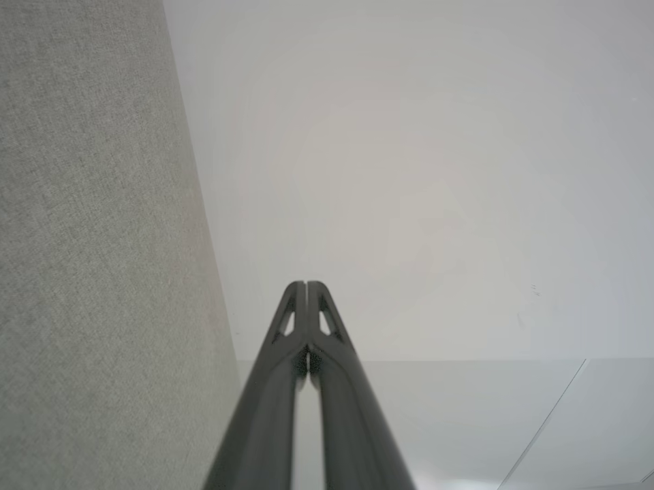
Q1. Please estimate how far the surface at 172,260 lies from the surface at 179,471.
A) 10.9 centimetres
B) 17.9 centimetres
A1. B

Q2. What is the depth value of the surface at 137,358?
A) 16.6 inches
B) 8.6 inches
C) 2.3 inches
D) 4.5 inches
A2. B

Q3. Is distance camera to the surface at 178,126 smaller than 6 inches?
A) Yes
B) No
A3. B

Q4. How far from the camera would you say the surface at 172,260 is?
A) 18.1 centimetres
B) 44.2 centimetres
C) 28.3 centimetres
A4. C

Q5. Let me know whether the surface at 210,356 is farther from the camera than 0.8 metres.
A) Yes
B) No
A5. B

